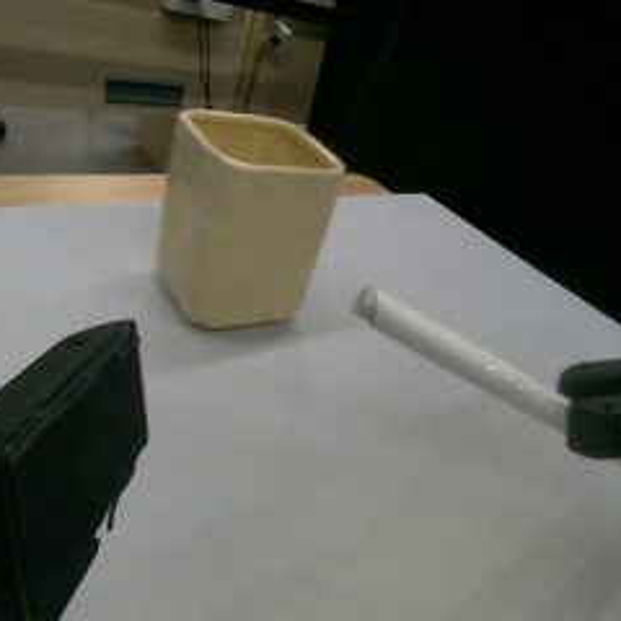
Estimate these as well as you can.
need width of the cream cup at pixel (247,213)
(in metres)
0.095m.

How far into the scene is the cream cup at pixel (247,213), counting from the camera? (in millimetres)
292mm.

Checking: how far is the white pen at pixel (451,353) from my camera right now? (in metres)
0.190m.

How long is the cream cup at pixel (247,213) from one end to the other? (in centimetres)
13.5cm.

